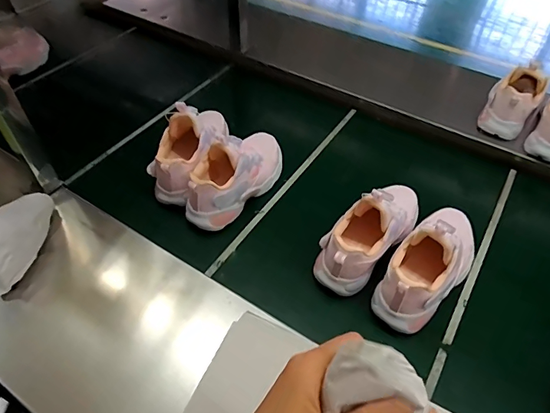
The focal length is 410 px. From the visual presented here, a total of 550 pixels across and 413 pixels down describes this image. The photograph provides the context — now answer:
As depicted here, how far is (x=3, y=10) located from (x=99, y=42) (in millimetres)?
535

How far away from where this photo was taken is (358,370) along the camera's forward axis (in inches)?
9.61

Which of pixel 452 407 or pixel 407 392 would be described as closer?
pixel 407 392

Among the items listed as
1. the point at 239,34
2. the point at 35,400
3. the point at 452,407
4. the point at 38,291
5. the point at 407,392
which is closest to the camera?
the point at 407,392

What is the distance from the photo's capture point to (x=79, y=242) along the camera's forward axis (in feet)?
2.488

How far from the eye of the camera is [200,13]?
1.223 meters

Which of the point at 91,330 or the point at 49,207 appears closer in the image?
the point at 49,207

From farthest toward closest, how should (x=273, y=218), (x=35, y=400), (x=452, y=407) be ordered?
(x=35, y=400) → (x=273, y=218) → (x=452, y=407)

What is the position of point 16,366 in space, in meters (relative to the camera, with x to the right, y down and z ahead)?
(-0.698, 0.431, 1.095)

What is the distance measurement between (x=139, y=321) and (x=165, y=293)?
11.5 cm

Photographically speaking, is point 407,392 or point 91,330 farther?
point 91,330

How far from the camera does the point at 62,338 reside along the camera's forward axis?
1145 mm

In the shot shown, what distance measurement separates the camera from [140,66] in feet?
3.693

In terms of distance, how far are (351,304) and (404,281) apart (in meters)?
0.111

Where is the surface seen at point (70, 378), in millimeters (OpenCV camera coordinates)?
(-592, 498, 1177)

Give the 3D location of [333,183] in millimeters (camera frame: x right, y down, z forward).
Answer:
(104, -40, 737)

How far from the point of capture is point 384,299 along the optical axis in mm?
522

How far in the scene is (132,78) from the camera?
1.132 meters

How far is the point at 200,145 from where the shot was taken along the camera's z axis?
642 millimetres

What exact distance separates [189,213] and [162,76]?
2.318ft

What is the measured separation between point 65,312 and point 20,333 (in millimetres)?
115

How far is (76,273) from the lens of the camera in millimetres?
770

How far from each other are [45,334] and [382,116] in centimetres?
103.6
